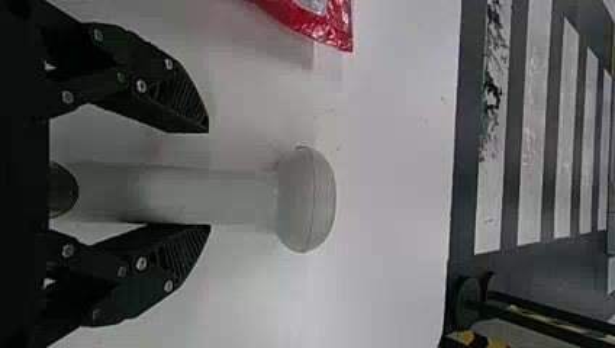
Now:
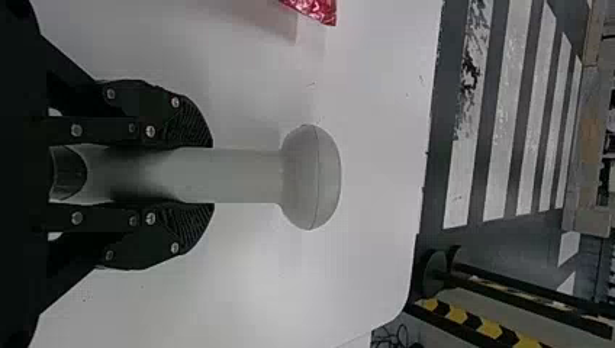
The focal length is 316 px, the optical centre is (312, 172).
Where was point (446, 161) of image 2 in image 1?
[472, 183]
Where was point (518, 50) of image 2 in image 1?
[541, 67]
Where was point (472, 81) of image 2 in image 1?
[494, 101]
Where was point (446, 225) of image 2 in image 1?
[477, 250]
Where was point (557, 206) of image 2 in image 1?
[600, 228]
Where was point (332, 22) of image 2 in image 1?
[349, 48]
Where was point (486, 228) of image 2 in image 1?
[522, 252]
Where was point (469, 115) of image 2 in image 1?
[494, 135]
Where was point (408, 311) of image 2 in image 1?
[443, 344]
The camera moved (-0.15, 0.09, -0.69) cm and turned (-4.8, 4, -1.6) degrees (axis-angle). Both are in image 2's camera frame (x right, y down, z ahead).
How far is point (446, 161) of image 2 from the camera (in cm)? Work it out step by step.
Same point in image 1: (472, 183)
Lens distortion: small
With the camera's turn undone = (472, 183) rotated by (4.8, -4, 1.6) degrees = (445, 161)
Disparity in x = 445 − 446 = -1 px, too small to triangulate
Depth ≈ 211.6 cm
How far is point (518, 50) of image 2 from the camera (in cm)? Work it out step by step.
Same point in image 1: (541, 67)
Lens distortion: small
With the camera's turn undone = (541, 67) rotated by (4.8, -4, 1.6) degrees = (518, 49)
Disparity in y = 49 − 50 = -1 px, too small to triangulate
Depth ≈ 285.2 cm
